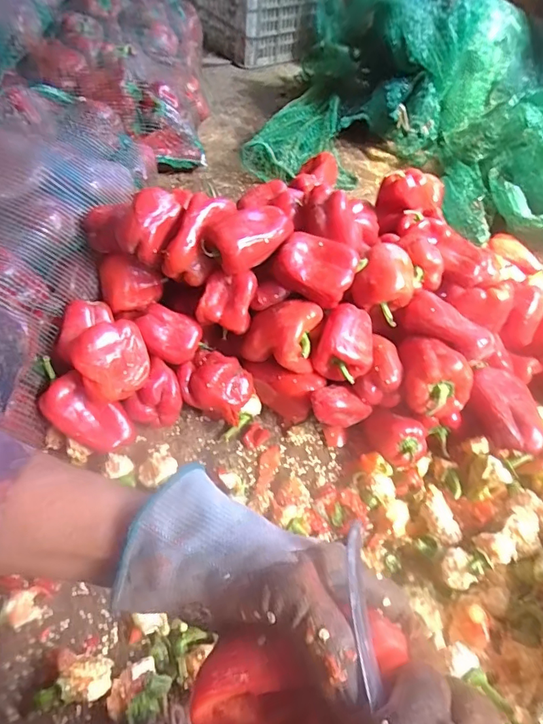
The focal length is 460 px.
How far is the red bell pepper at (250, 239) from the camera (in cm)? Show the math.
Endpoints: (220, 259), (289, 217)
Real size ≈ 9.3 cm
Size in the image = √((289 - 220)² + (259 - 217)²) = 81 px
Depth = focal length · real size / size in the image = 460 · 9.3 / 81 = 52.8 cm
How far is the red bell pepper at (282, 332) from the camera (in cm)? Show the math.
Endpoints: (240, 352), (312, 366)
Real size ≈ 9.0 cm
Size in the image = √((312 - 240)² + (366 - 352)²) = 73 px
Depth = focal length · real size / size in the image = 460 · 9.0 / 73 = 56.7 cm
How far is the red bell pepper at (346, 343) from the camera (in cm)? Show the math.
Endpoints: (343, 303), (343, 382)
Real size ≈ 9.9 cm
Size in the image = 382 - 303 = 79 px
Depth = focal length · real size / size in the image = 460 · 9.9 / 79 = 57.6 cm
